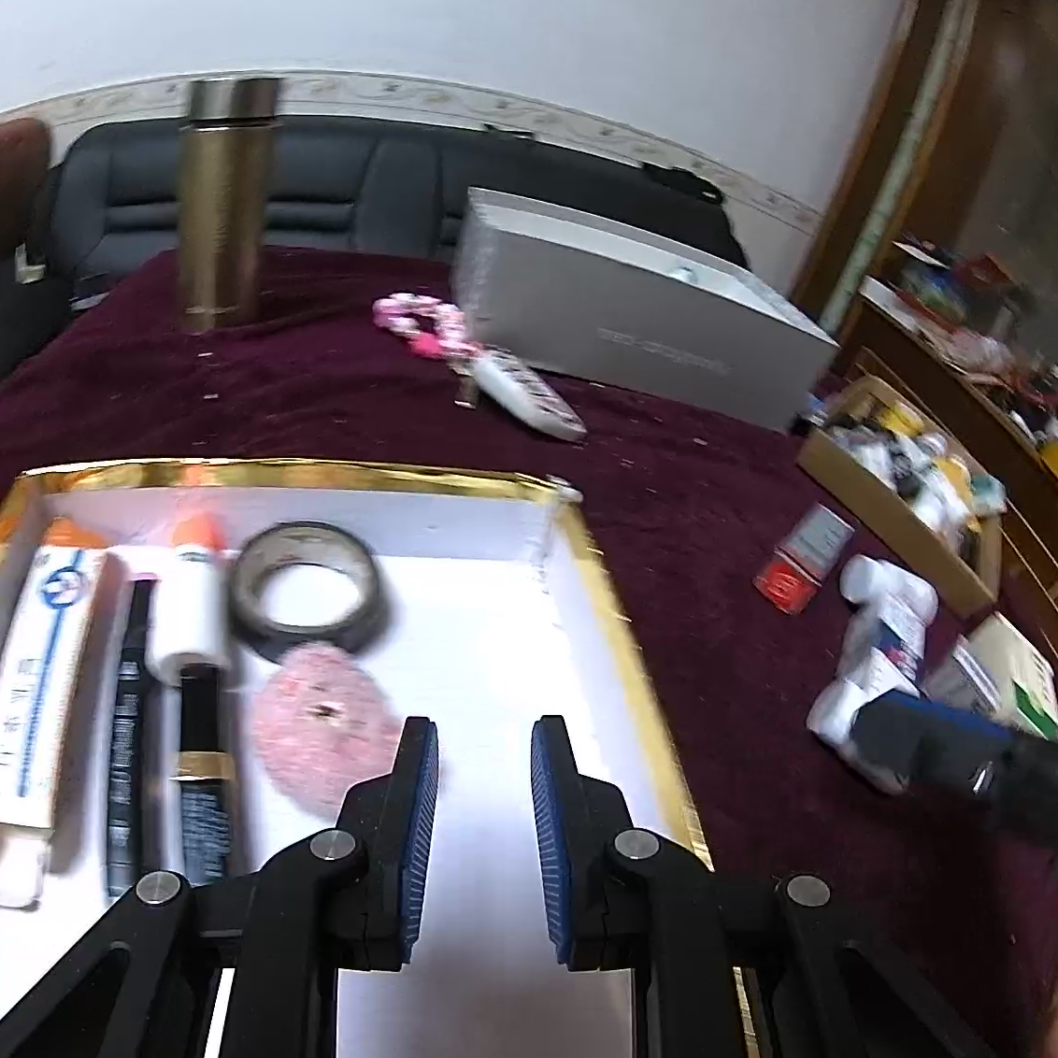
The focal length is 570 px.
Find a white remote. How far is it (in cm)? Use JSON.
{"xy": [532, 394], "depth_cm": 32.3}
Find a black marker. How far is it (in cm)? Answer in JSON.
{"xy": [130, 736], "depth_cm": 14.7}
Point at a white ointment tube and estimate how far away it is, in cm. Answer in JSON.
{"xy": [36, 670], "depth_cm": 14.5}
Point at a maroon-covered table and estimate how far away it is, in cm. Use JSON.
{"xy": [326, 399], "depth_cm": 30.9}
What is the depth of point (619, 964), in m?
0.066
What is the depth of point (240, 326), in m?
0.345
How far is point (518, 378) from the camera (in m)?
0.328
